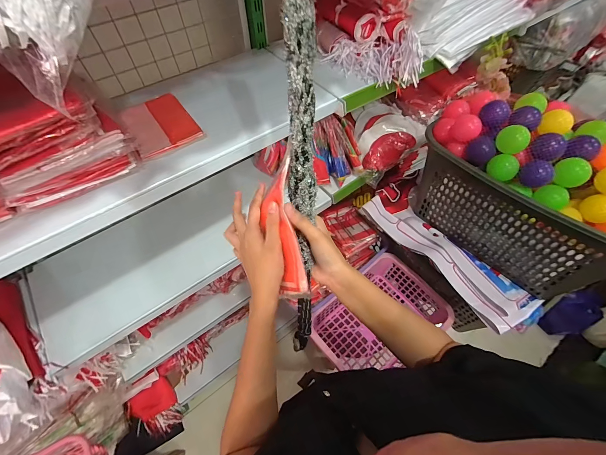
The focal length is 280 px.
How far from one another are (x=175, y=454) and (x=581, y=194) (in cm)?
154.3

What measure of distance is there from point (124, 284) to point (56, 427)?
24.00 inches

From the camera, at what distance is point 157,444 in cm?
120.0

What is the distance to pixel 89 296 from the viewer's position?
0.777m

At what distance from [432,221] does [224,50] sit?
791mm

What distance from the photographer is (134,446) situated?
1.159 m

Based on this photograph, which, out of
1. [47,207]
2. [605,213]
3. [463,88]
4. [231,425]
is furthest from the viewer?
[463,88]

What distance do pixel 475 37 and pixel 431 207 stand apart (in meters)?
0.517

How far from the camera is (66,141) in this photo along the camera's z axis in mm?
426

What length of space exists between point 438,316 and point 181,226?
2.901 feet

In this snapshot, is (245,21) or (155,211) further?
(155,211)

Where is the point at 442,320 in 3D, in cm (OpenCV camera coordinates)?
(45.6, 30.3, 92.3)

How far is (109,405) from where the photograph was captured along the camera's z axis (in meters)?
1.033

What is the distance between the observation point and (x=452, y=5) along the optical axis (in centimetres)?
86.5

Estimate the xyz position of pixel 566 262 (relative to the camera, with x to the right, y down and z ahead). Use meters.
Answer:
(0.573, 0.076, 0.612)

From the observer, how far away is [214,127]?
61.7cm

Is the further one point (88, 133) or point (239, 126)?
point (239, 126)

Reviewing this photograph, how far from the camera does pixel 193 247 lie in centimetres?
91.1

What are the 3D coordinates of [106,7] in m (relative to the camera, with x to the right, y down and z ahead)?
(-0.413, -0.464, 0.593)

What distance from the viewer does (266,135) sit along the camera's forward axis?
0.601m

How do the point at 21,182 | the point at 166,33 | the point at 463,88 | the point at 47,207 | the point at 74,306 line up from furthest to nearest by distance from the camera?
1. the point at 463,88
2. the point at 74,306
3. the point at 166,33
4. the point at 47,207
5. the point at 21,182

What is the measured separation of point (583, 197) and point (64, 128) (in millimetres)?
959

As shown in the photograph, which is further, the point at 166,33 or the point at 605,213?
the point at 166,33
